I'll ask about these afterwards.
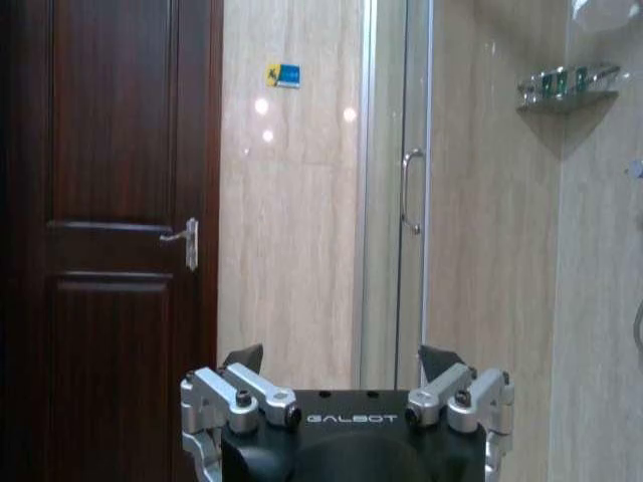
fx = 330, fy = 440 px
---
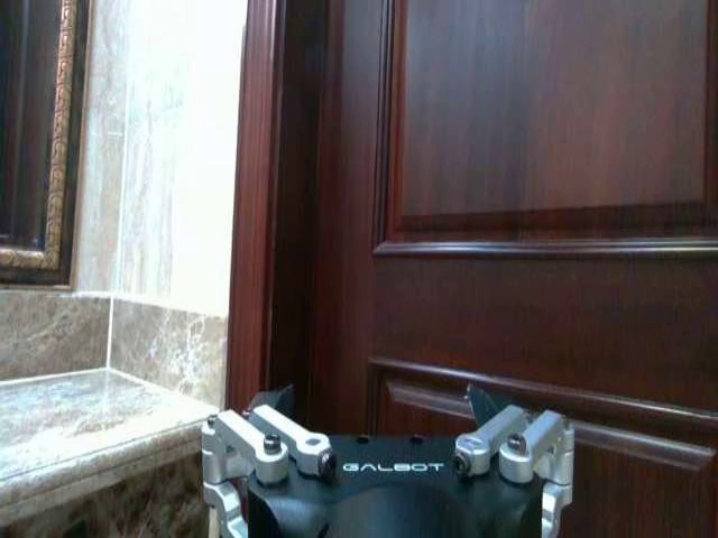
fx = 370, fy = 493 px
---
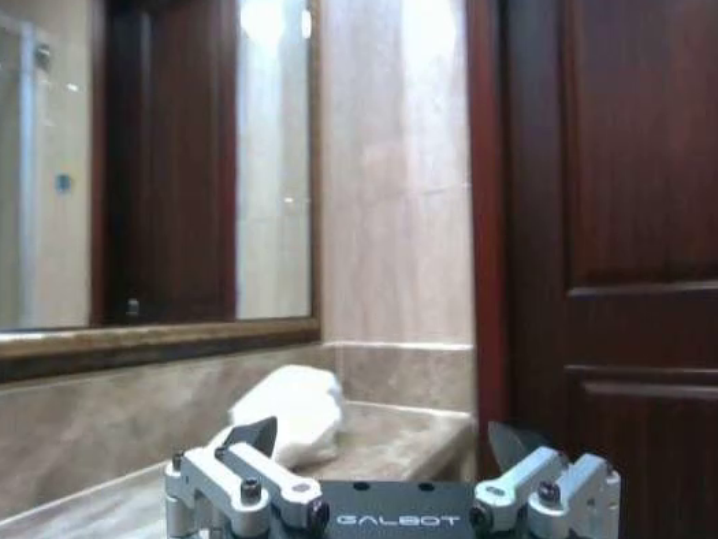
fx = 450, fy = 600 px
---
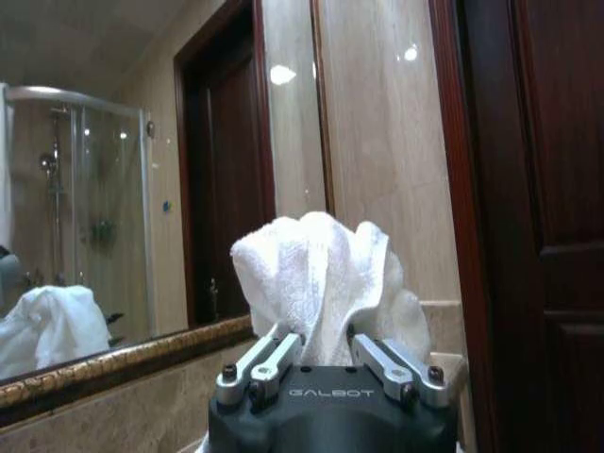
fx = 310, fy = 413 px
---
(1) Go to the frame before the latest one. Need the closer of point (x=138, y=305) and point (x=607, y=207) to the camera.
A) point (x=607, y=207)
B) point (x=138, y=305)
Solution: A)
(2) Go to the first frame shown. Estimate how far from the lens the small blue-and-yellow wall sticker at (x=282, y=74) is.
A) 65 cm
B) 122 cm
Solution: B)
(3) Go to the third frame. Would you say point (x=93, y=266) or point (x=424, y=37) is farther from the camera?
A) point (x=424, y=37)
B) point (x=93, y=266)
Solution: B)
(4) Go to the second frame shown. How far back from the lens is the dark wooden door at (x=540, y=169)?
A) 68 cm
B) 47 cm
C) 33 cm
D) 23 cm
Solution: B)
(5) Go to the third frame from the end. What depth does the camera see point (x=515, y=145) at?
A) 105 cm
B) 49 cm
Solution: B)
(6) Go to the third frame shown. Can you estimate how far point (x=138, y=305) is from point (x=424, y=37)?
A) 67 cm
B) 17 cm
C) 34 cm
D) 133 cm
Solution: D)
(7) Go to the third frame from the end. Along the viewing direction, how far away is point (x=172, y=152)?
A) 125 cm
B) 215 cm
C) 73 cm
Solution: C)
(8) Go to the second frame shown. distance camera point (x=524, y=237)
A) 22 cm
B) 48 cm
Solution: B)
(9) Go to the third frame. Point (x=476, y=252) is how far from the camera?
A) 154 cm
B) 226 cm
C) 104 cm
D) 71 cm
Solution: C)
